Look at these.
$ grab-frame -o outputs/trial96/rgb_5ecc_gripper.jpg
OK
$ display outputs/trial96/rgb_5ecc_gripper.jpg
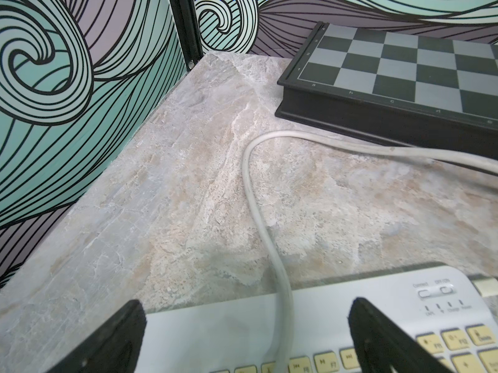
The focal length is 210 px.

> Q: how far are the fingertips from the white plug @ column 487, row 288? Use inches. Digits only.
7.4
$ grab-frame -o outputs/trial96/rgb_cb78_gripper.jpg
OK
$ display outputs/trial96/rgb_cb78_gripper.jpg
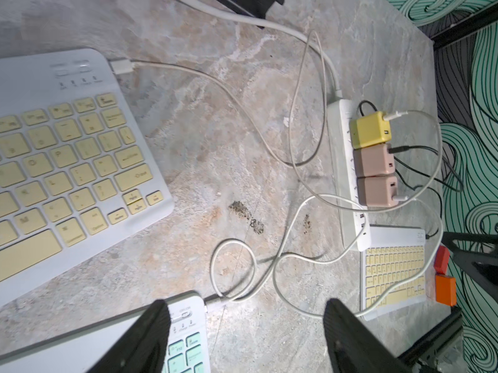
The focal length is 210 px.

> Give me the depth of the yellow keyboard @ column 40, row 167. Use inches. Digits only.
6.6
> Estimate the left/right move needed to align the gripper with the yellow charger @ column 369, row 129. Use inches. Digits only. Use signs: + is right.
+7.3
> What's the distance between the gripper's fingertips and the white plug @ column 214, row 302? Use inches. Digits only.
5.8
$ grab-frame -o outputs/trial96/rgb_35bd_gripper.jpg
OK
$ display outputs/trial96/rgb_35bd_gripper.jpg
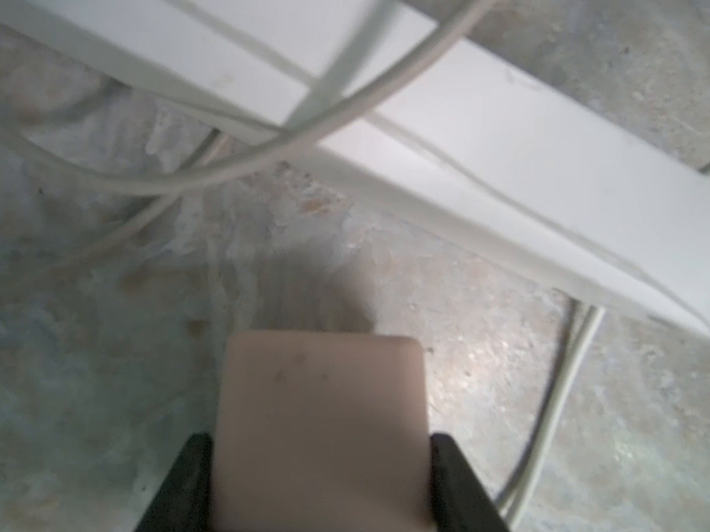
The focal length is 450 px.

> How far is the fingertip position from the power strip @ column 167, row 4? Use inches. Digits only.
3.4
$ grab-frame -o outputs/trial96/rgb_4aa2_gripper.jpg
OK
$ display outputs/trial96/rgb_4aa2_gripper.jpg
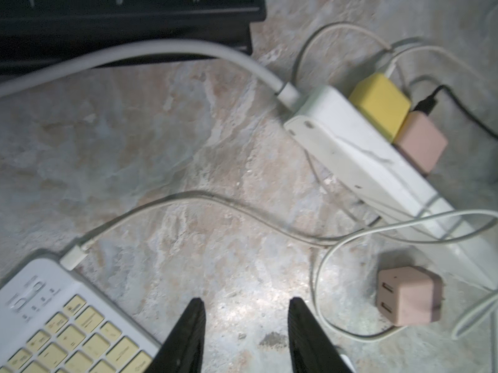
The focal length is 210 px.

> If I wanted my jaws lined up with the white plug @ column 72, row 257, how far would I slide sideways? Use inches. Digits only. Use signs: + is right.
-5.0
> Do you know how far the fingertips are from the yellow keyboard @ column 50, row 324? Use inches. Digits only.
6.4
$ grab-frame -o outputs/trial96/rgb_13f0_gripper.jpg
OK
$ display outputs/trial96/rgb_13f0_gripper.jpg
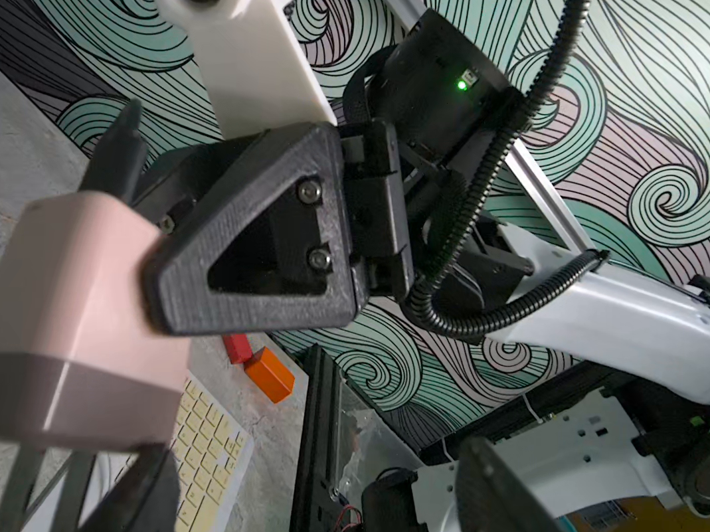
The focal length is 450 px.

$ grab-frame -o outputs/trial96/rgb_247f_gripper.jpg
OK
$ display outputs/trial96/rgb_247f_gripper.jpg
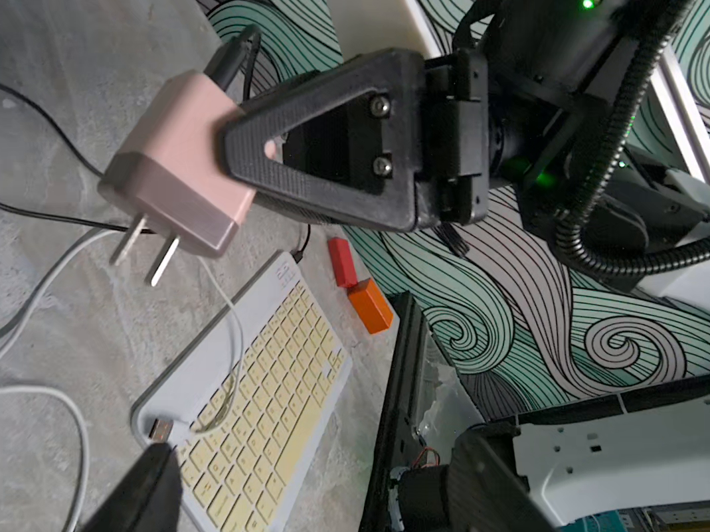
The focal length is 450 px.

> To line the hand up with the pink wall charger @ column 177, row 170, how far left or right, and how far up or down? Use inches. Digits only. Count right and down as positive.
-1.7, -1.3
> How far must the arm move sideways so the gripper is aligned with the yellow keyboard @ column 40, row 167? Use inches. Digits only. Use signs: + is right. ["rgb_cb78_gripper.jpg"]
-6.4
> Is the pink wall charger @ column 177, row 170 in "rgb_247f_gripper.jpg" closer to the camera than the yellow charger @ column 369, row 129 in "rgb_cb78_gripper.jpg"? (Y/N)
Y
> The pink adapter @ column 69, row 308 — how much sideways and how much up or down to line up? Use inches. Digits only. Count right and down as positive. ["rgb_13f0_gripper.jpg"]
-1.7, -1.4
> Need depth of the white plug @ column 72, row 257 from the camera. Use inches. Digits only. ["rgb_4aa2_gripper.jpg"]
6.1
